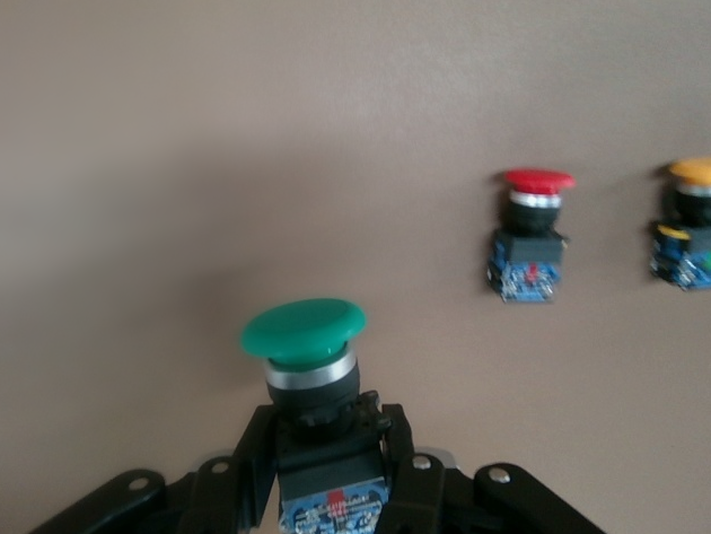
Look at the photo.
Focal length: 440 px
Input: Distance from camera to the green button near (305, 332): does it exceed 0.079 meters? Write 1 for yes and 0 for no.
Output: 1
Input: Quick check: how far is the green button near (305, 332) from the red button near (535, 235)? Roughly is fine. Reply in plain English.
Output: Just about 0.18 meters.
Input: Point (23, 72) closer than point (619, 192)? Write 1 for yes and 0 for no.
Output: 1
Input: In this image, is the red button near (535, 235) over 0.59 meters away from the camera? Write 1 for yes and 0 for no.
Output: 0
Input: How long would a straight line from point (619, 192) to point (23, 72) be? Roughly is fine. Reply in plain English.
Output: Around 0.35 meters.
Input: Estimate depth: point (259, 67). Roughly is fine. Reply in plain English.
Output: It's roughly 0.24 meters from the lens.
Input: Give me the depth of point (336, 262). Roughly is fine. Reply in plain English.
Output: Estimated at 0.27 meters.
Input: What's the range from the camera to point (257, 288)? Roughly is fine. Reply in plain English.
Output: The camera is 0.27 meters from point (257, 288).
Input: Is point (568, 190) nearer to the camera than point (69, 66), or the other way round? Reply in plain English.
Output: Closer: point (69, 66)
